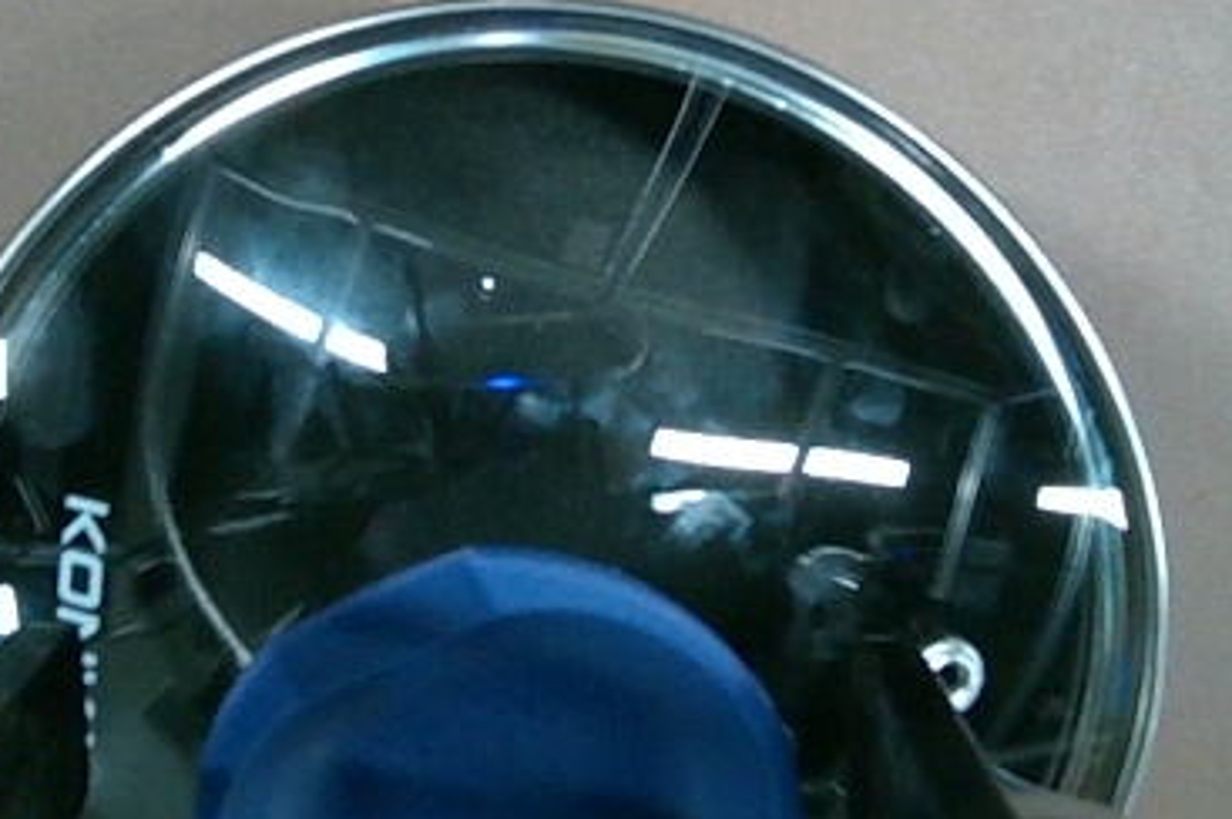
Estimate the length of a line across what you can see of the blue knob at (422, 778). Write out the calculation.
Real size ≈ 6.0 cm
Opposite edges: (203, 778), (797, 778)
Size in pixels = 797 - 203 = 594 px
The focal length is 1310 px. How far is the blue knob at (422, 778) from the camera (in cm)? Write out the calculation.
Distance from the camera = focal length · real size / size in pixels = 1310 · 6.0 / 594 = 13.2 cm
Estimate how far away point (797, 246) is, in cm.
17.8
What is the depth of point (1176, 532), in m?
0.264
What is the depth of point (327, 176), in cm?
18.0
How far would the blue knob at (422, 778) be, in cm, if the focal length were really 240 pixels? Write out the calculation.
Distance from the camera = focal length · real size / size in pixels = 240 · 6.0 / 594 = 2.4 cm
